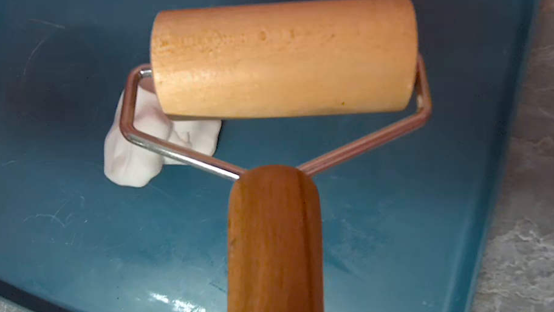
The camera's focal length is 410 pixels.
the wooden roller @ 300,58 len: 3.7 in
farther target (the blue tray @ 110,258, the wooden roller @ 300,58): the blue tray
